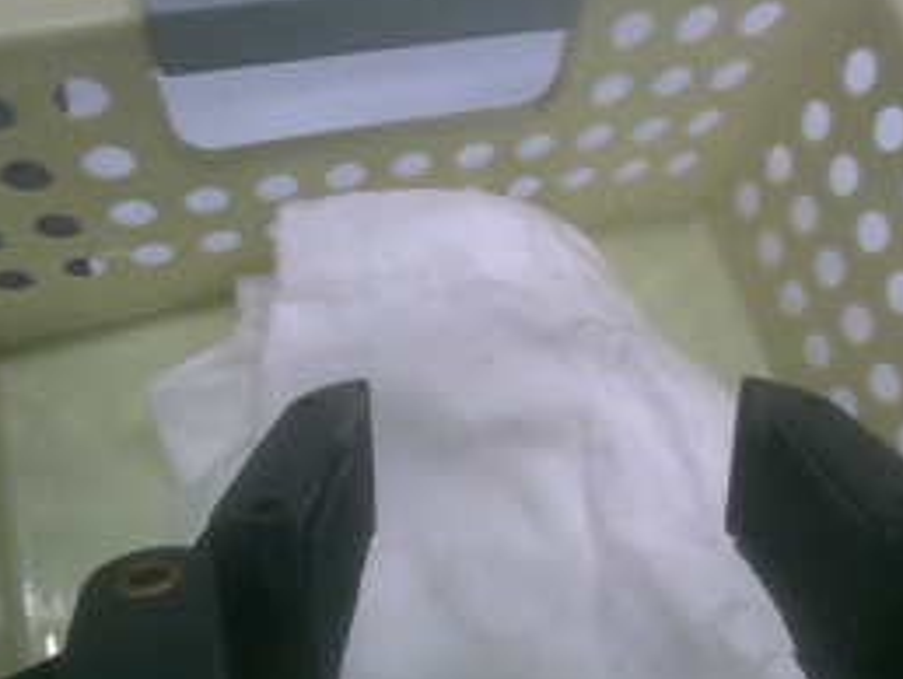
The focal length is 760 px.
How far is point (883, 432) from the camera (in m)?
0.17
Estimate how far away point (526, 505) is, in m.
0.14
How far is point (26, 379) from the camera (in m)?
0.18
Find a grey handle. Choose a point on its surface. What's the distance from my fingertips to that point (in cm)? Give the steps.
Where the fingertips would meet: at (544, 442), depth ≈ 11.4 cm
Grey handle: at (236, 19), depth ≈ 12.6 cm
Forward = object depth − fingertip depth = 12.6 − 11.4 = 1.2 cm
Right of the fingertips ≈ -5.0 cm
Down from the fingertips ≈ -7.0 cm
Distance = √(forward² + right² + down²) = √(1.2² + (-5.0)² + (-7.0)²) = 8.7 cm
